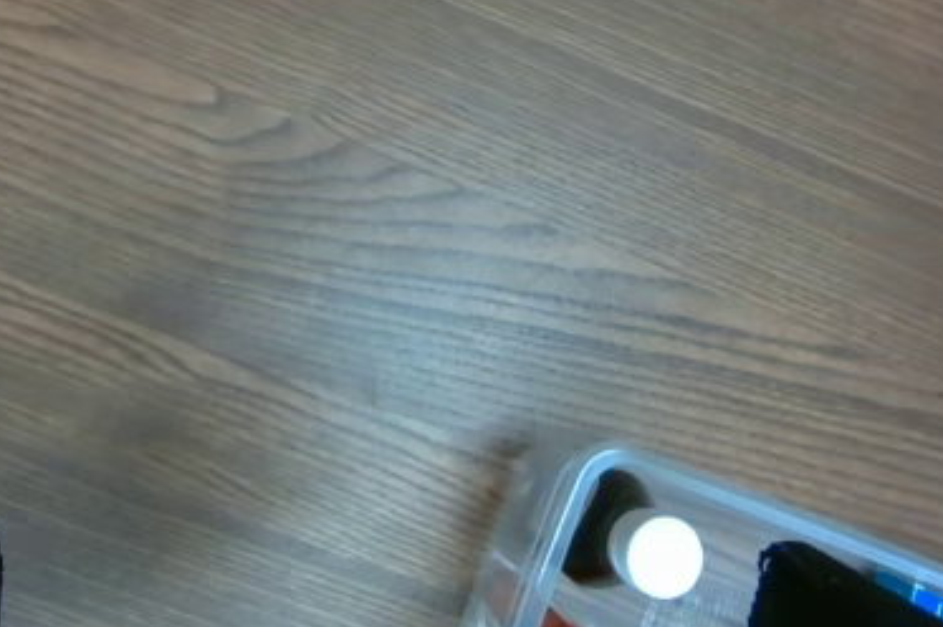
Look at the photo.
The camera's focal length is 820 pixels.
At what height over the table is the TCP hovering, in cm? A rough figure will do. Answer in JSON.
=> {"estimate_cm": 31}
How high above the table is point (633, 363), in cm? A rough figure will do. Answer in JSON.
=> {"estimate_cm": 0}
